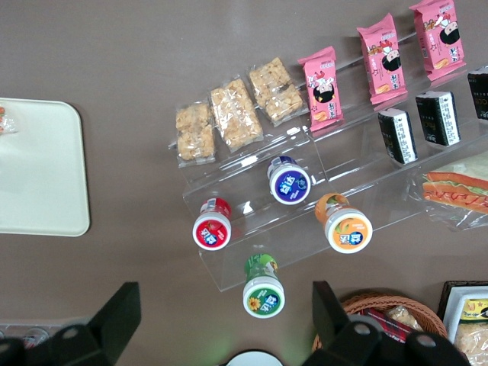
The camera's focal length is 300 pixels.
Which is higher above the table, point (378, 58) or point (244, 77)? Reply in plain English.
It's point (378, 58).
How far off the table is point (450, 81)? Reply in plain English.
It's 0.067 m up.
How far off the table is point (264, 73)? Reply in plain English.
It's 0.023 m up.
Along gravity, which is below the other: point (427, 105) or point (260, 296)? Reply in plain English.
It's point (427, 105).
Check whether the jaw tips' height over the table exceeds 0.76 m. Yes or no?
No
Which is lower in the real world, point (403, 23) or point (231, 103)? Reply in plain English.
It's point (403, 23).
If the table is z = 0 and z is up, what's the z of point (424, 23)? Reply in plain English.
Its height is 0.053 m.
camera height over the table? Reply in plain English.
The camera is at 0.557 m.
